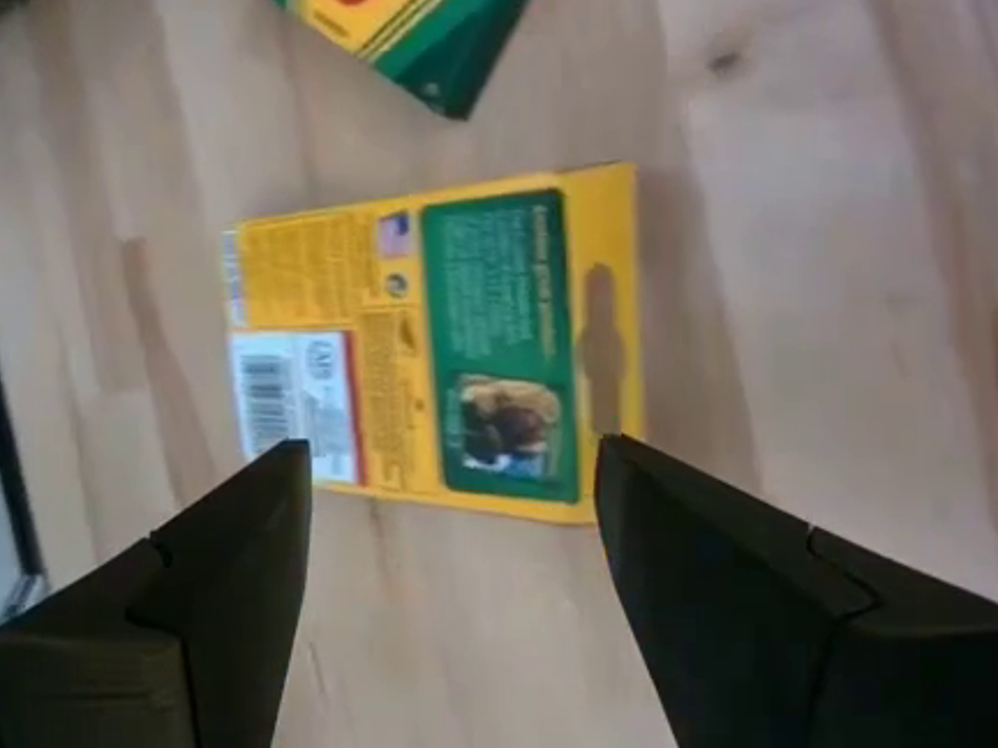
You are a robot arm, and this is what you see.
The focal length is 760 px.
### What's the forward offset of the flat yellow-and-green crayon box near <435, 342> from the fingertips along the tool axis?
Approx. 61 mm.

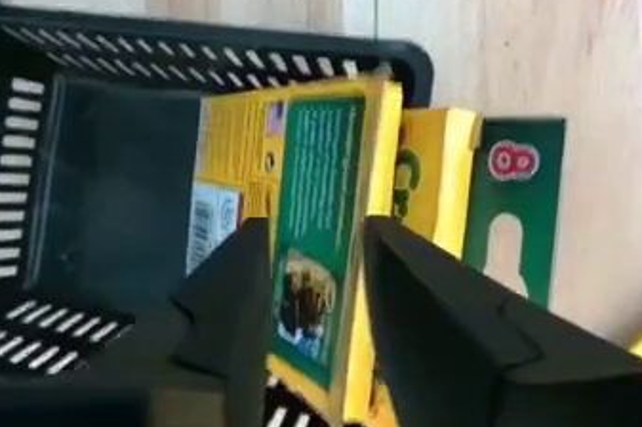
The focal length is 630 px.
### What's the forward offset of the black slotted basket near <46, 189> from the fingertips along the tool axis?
Approx. 123 mm.

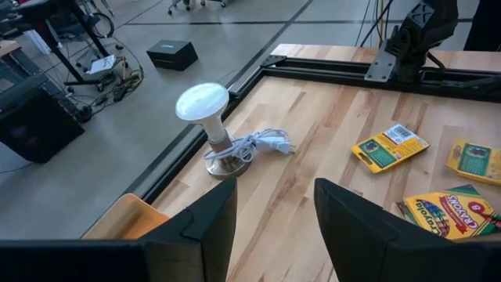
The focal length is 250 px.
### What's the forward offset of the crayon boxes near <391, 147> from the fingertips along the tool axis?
Approx. 328 mm.

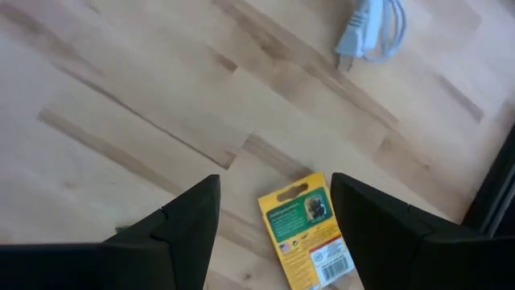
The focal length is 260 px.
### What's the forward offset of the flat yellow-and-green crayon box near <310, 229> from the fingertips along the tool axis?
Approx. 117 mm.

